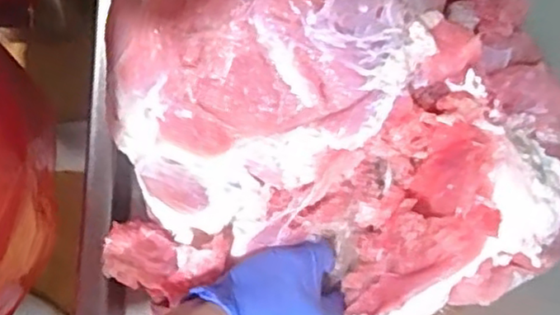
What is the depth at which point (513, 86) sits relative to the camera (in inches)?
18.73

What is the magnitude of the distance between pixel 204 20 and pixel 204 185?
0.117 m

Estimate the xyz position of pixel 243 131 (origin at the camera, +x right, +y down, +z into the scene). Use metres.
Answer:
(-0.025, -0.018, 0.438)

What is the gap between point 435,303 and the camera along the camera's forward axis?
0.446 m

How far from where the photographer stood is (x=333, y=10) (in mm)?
409

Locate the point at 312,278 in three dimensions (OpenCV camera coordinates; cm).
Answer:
(2.1, 8.0, 44.0)

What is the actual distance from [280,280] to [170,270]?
0.298ft

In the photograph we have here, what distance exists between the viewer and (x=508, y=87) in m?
0.475

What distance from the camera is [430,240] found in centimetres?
42.8

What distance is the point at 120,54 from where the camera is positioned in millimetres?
458

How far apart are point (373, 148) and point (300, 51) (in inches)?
3.58

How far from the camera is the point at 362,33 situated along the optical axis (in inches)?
16.27

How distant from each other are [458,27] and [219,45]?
16.3cm

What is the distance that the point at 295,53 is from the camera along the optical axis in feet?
1.356

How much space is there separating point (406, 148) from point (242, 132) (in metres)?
0.109

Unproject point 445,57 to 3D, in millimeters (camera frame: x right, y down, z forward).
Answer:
(111, -68, 452)

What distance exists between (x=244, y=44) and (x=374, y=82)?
0.086 meters

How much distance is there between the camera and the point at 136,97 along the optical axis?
1.505ft
